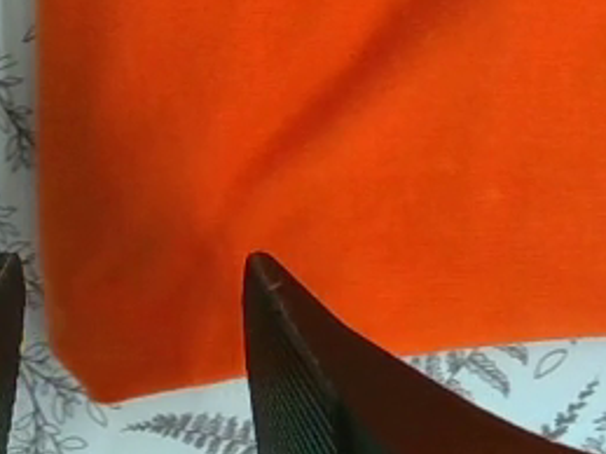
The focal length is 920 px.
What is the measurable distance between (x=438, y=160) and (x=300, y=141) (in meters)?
0.026

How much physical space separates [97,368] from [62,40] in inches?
2.41

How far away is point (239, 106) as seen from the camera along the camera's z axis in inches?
6.18

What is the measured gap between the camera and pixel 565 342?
211 millimetres

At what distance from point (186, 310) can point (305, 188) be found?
3.1 centimetres

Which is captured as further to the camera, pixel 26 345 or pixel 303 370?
pixel 26 345

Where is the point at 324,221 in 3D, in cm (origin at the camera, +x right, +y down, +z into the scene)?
(0.3, -0.1, 17.0)

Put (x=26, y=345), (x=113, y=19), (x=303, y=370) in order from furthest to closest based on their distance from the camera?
(x=26, y=345)
(x=113, y=19)
(x=303, y=370)

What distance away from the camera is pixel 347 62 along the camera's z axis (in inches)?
6.34

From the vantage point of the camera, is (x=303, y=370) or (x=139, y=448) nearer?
(x=303, y=370)

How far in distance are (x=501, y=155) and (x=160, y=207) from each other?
2.50 inches

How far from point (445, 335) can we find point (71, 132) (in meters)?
0.083

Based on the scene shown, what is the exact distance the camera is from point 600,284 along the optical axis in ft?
0.630

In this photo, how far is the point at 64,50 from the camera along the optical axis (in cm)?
14.7

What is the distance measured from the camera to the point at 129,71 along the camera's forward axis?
0.488ft

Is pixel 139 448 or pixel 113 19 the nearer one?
pixel 113 19

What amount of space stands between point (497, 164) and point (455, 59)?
23mm

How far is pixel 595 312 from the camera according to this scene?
0.195 metres

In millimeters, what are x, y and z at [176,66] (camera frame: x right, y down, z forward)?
(-21, -27, 151)

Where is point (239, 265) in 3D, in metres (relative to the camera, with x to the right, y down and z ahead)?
(-0.012, 0.007, 0.168)

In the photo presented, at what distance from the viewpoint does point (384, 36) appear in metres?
0.161

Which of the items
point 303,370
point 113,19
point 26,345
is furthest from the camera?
point 26,345

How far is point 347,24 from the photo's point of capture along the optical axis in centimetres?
15.9
